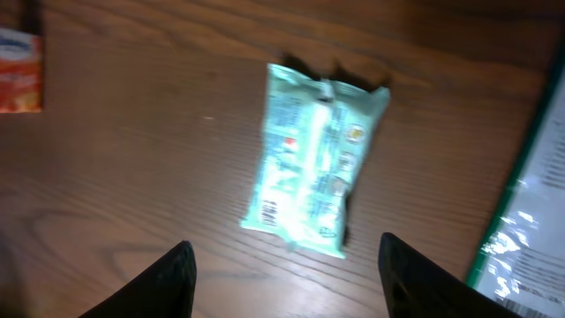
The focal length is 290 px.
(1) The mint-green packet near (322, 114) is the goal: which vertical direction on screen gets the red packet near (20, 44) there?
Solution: down
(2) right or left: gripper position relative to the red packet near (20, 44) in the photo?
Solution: right
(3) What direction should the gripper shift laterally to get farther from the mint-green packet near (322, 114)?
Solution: left
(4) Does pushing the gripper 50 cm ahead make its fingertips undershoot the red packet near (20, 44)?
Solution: no
